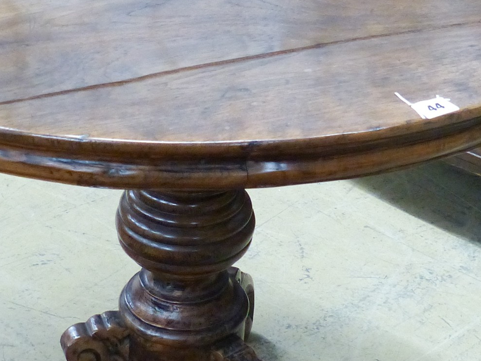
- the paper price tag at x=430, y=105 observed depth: 1538 millimetres
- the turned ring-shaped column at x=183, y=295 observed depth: 2032 millimetres
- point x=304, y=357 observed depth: 2398 millimetres
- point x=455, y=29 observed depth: 1656 millimetres
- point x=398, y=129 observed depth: 1518 millimetres
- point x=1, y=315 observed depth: 2458 millimetres
